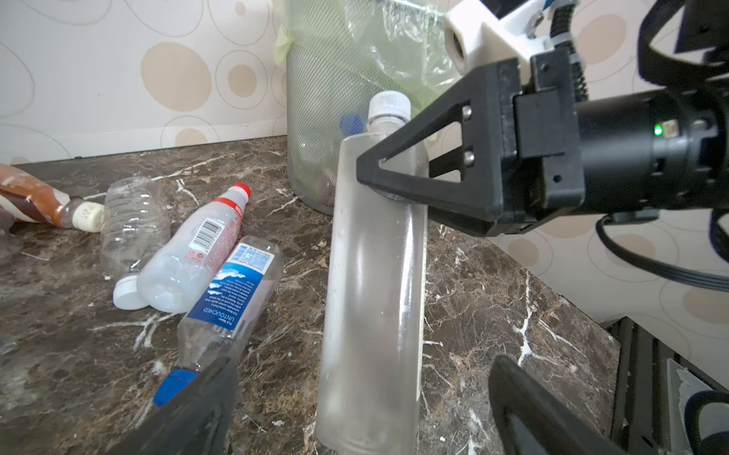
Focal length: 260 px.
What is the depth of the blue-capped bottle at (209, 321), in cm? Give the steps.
Real size ~ 5.5 cm
Endpoints: (189, 311), (247, 341)
Size in the image = sqrt((247 - 189)**2 + (341 - 311)**2) = 65 px
Depth = focal length * real size / size in the image = 260 * 5.5 / 65 = 22.0 cm
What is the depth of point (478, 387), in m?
0.293
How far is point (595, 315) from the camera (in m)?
0.480
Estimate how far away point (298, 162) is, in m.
0.417
